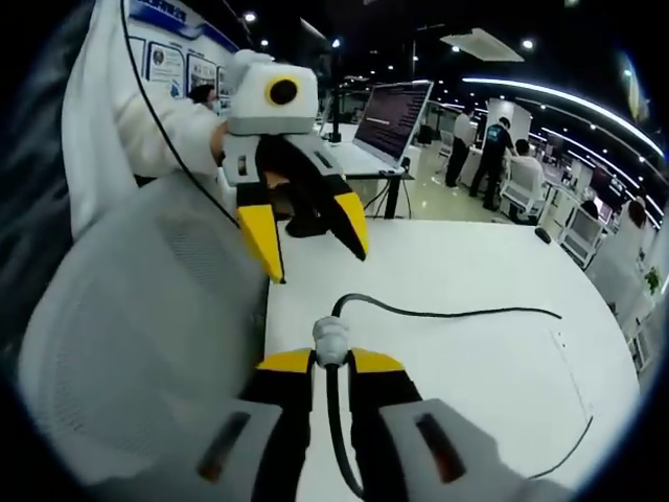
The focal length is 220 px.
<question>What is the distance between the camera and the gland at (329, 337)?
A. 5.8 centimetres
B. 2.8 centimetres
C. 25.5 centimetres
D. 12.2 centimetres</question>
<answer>D</answer>
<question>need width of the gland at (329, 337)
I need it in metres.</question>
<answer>0.020 metres</answer>
